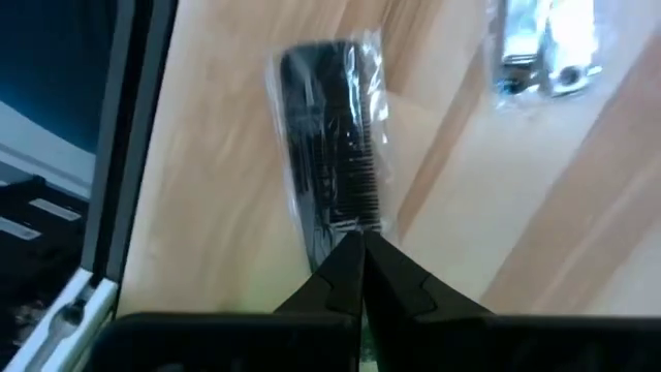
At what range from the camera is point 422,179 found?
120 millimetres

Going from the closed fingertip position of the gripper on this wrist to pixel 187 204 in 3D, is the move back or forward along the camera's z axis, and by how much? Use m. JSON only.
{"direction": "forward", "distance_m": 0.028}

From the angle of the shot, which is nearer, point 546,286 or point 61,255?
point 546,286

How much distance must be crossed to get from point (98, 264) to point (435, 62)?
16.7cm

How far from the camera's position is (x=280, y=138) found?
0.123m

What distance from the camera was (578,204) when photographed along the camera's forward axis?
0.116 meters

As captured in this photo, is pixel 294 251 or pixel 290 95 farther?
pixel 294 251

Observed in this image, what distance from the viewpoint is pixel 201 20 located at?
114 millimetres

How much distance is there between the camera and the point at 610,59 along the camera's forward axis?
0.332 ft

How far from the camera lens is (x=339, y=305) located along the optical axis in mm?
60

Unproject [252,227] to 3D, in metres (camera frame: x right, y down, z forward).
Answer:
(-0.032, 0.016, 0.136)

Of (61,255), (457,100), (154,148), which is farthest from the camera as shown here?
(61,255)

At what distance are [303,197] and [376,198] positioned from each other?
0.089ft

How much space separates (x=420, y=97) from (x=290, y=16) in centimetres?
5.1

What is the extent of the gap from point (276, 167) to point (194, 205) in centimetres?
3.9

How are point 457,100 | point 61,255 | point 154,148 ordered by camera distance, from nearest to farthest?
1. point 457,100
2. point 154,148
3. point 61,255

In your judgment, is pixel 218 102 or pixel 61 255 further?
pixel 61 255

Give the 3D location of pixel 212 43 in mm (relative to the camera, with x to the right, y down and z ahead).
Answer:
(-41, -50, 116)

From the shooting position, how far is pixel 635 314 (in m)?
0.125

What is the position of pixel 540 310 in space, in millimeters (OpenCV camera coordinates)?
(82, 48, 130)

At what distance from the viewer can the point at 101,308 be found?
0.500 feet

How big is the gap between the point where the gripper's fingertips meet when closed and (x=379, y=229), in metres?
0.020

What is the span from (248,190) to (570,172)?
0.115m

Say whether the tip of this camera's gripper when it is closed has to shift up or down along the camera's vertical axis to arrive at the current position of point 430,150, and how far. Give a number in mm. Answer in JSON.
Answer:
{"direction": "up", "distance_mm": 31}

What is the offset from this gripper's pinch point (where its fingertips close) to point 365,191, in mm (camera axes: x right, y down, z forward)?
(2, -17, 13)

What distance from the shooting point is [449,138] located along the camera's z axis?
4.53 inches

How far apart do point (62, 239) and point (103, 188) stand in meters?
0.220
